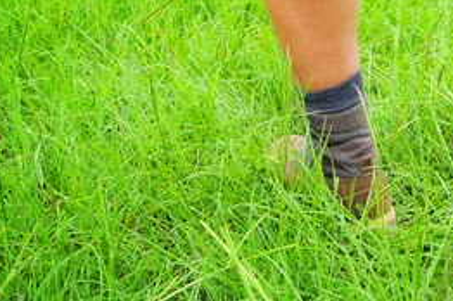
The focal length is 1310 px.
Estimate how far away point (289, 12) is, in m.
1.308
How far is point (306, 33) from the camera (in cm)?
131.6
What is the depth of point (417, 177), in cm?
141.3
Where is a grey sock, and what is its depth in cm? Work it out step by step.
Position in the image: (341, 127)
Endpoints: (336, 85), (346, 177)
Size in pixels = sqrt((346 - 336)^2 + (177 - 85)^2) = 93 px
Physical size: about 9.4 cm
Distance from the camera = focal length * physical size / size in pixels = 1310 * 9.4 / 93 = 132.4 cm
